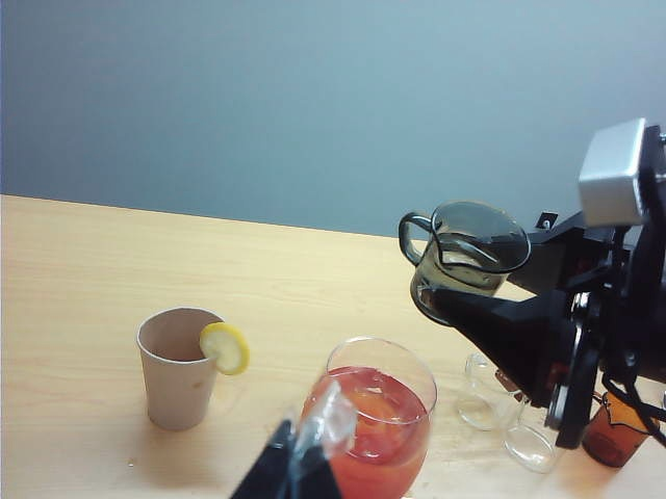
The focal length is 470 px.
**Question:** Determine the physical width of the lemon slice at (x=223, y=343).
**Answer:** 4.9 centimeters

